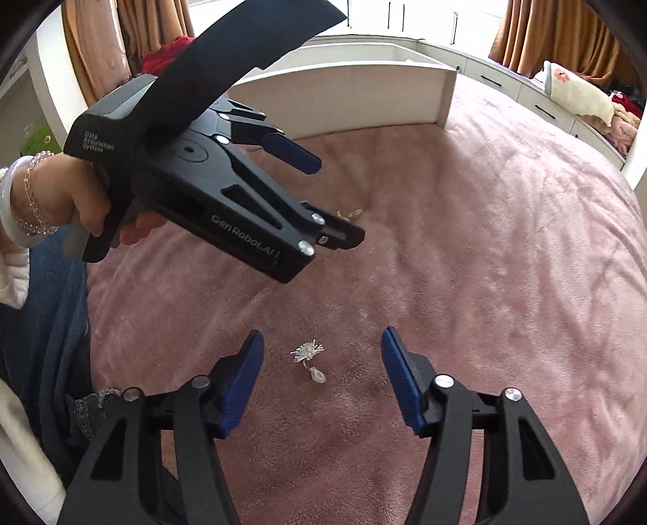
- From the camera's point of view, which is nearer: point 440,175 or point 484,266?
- Point 484,266.
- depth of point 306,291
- Approximately 18.1 centimeters.
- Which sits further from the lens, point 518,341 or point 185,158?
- Point 518,341.
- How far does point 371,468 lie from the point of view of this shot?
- Approximately 11.0 centimeters.
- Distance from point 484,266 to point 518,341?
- Approximately 6.9 centimeters.
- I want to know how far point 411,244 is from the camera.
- Approximately 19.4 centimeters.
